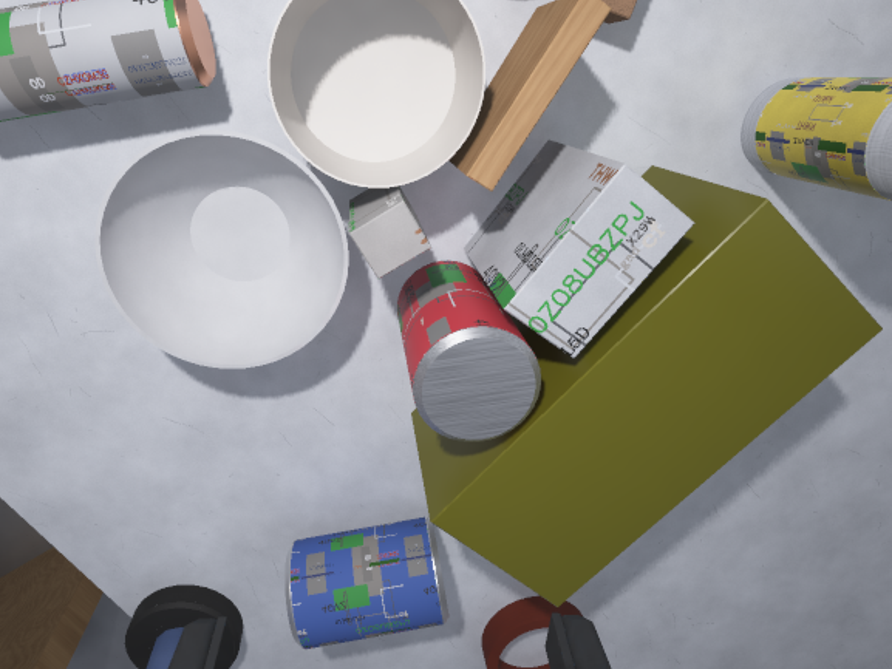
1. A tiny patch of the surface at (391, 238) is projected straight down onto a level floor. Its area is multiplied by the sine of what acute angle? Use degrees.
90
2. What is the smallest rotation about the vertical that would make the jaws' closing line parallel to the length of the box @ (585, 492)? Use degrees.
49
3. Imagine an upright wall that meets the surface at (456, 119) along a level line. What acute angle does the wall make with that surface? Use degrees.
6
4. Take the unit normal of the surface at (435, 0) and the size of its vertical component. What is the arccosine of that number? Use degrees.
84
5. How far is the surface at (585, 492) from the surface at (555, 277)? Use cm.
12.9
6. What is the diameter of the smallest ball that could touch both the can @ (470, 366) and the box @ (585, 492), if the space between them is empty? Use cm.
0.6
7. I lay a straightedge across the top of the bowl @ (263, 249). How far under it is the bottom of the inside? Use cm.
5.1
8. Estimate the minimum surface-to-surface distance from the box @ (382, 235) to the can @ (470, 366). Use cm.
3.4
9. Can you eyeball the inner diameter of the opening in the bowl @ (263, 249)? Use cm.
13.4
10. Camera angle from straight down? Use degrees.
25
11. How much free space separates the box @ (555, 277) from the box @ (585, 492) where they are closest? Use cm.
0.9
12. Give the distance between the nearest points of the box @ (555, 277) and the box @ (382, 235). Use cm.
4.1
